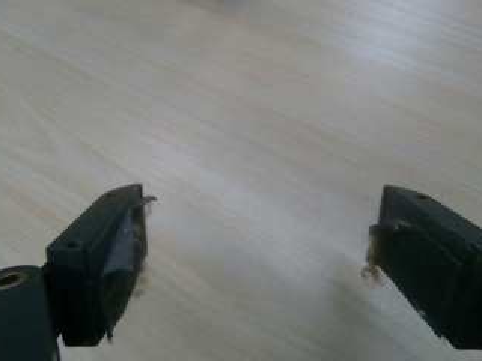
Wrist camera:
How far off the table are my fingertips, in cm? 2.4 cm.
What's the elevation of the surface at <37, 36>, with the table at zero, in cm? 0.0 cm.
